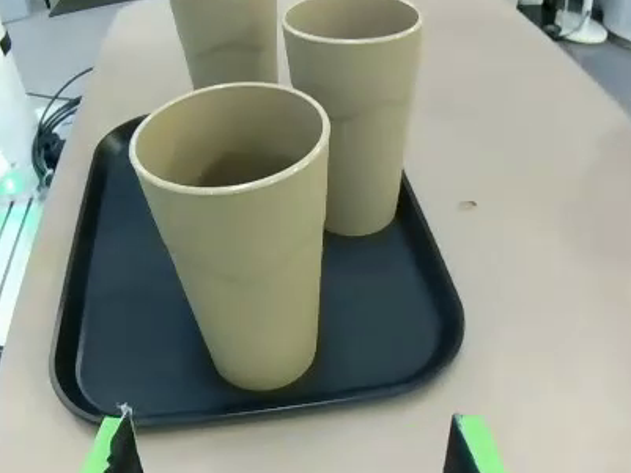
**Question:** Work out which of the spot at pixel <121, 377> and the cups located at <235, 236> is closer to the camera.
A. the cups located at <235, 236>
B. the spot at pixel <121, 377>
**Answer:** A. the cups located at <235, 236>

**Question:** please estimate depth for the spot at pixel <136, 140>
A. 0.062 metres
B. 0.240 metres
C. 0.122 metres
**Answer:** B. 0.240 metres

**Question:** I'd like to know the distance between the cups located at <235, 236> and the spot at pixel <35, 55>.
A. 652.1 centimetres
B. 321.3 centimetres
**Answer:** B. 321.3 centimetres

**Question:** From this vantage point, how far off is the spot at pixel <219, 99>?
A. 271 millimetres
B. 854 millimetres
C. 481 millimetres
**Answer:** A. 271 millimetres

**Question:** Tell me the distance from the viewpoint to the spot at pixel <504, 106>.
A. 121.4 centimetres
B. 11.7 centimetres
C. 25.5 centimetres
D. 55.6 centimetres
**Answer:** D. 55.6 centimetres

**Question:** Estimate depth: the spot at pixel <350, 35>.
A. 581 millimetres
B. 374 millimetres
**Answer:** B. 374 millimetres

